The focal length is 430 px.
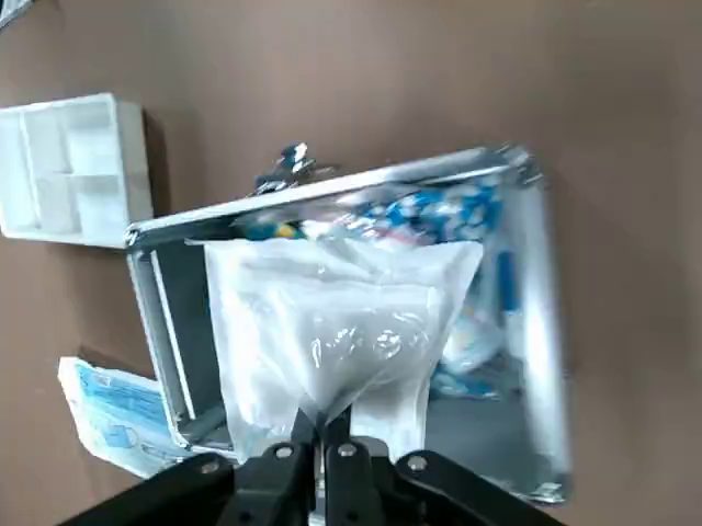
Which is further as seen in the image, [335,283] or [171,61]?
[171,61]

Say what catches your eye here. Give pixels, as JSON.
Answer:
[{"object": "clear-white sealed packet", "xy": [341, 318]}]

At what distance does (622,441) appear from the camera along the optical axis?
0.922 feet

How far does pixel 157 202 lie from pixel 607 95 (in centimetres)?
39.4

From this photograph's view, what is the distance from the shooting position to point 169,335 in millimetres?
295

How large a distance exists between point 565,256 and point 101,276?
485mm

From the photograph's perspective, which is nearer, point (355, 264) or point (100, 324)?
point (355, 264)

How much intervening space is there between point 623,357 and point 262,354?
232 mm

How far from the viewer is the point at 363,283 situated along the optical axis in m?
0.198

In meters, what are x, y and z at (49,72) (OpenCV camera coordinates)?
(-0.333, -0.212, 0.464)

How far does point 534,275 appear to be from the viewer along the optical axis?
0.172m

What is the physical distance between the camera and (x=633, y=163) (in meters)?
0.249

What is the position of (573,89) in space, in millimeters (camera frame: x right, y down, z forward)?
(134, -107, 255)

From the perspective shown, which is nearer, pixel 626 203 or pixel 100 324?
pixel 626 203

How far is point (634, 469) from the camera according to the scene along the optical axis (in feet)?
0.924

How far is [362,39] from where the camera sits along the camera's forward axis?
1.006 feet

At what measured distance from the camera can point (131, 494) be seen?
9.4cm

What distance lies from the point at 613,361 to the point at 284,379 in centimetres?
22.6
